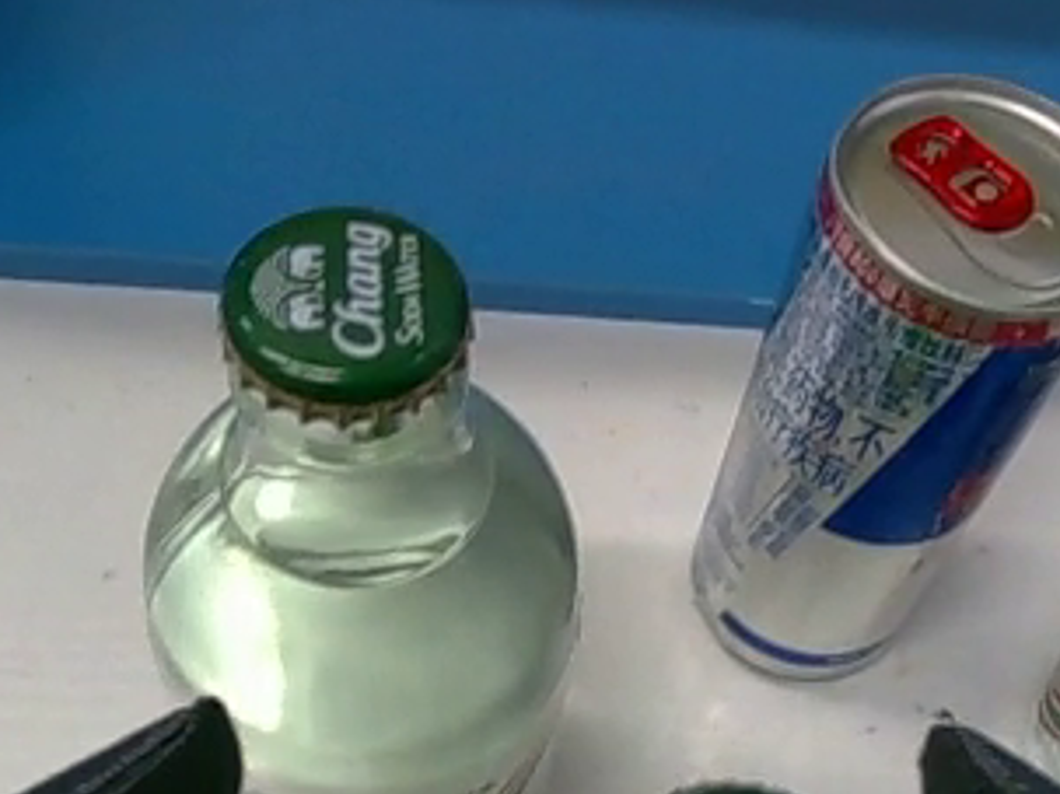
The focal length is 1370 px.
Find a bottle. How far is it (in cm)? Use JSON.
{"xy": [358, 543], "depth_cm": 16.5}
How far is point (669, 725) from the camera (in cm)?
31.1
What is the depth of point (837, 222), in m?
0.216
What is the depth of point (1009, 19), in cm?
43.0
